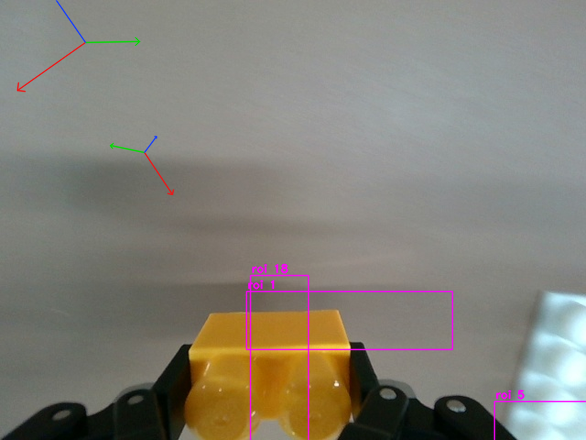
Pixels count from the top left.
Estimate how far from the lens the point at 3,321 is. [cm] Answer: 22.0 cm
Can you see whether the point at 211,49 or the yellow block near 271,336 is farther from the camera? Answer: the point at 211,49
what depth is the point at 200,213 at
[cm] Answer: 21.6 cm
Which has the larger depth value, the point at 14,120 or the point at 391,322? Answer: the point at 391,322
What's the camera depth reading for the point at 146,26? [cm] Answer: 19.0 cm
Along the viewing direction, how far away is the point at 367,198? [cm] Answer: 22.4 cm
